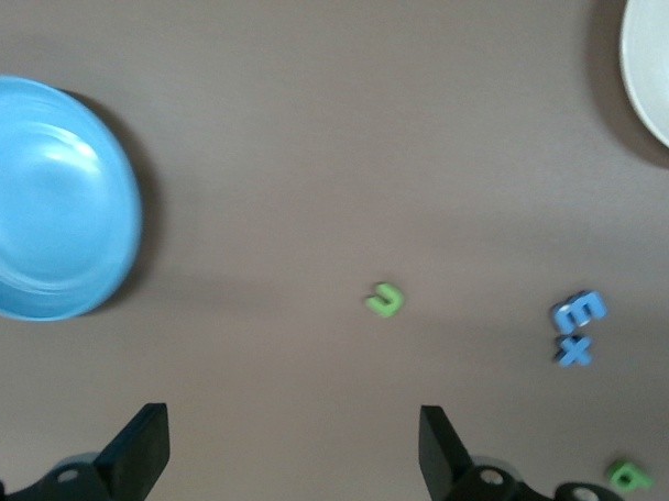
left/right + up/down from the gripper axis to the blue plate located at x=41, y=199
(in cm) Left by 22.9 cm; up by 10.4 cm
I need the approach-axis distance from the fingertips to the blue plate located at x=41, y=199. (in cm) 20.8 cm
